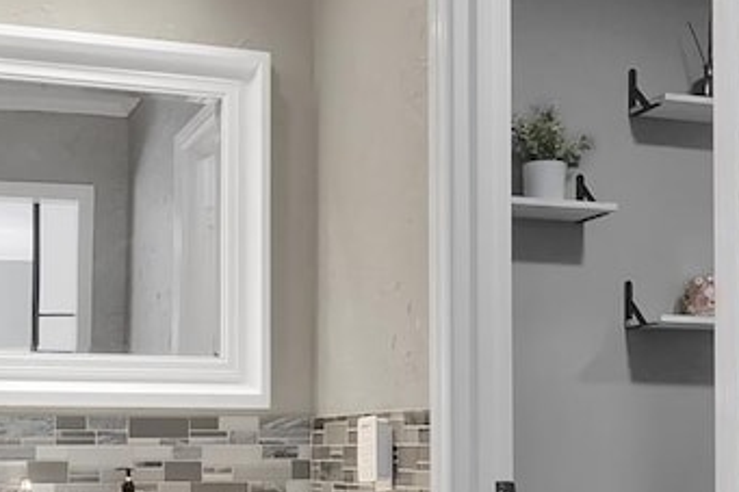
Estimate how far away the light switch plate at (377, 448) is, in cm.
246.2
